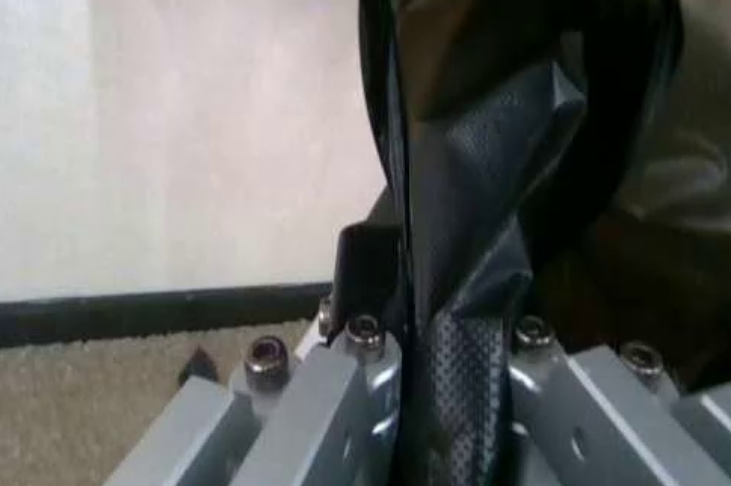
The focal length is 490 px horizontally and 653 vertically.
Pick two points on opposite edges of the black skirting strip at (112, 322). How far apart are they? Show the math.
Physical size ≈ 4.3 cm
Edge pixels: (110, 296), (114, 338)
Size in pixels = √((114 − 110)² + (338 − 296)²) = 42 px
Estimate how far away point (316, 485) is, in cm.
6.8
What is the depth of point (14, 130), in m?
0.37
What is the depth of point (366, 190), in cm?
55.8
